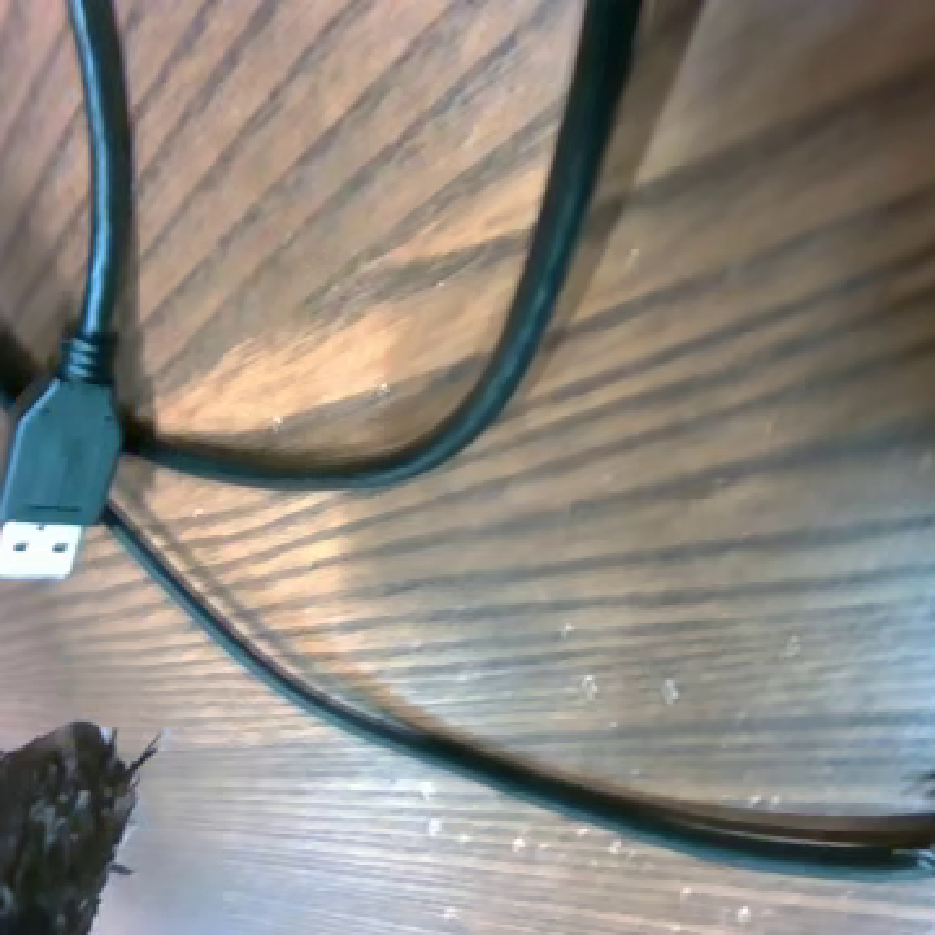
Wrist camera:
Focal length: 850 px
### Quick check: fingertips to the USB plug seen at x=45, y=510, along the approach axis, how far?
About 5.3 cm

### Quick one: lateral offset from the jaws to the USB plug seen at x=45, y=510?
8.5 cm to the left

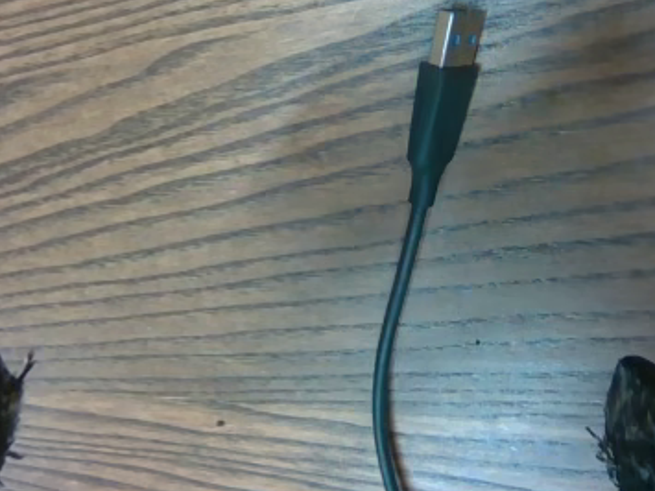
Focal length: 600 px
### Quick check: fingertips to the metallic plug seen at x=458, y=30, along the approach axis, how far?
About 6.4 cm

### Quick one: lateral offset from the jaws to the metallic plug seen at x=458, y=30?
3.1 cm to the right

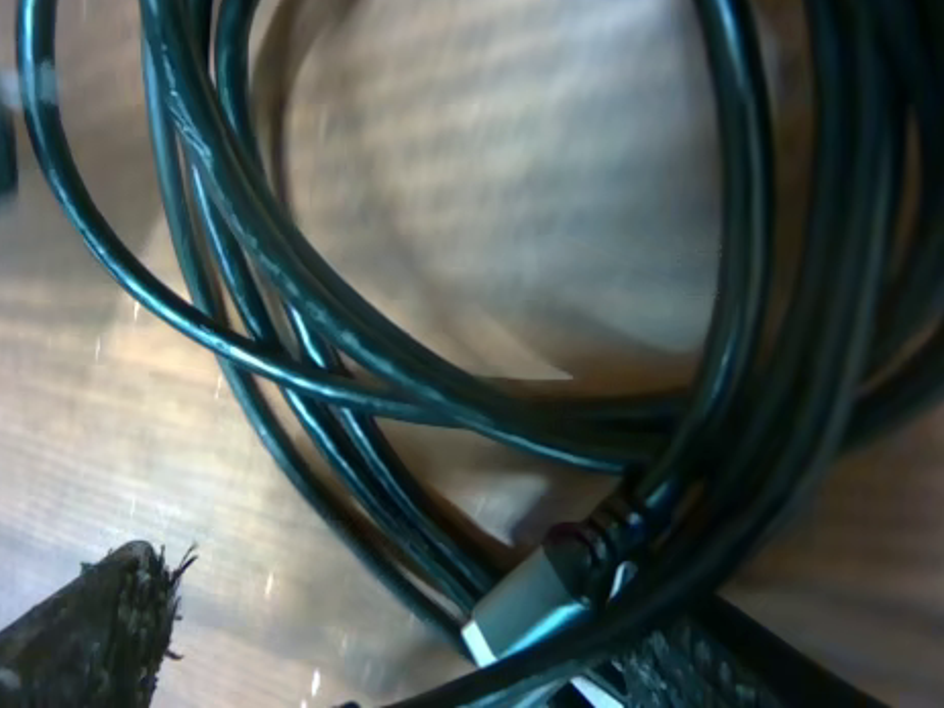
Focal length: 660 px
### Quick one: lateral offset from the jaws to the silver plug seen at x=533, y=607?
1.7 cm to the right

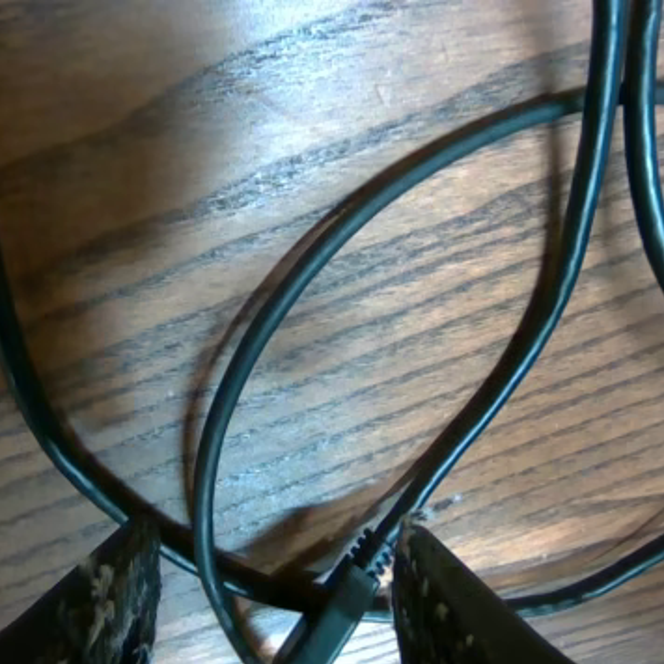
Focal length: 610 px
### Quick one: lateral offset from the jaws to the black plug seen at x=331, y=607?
1.1 cm to the right

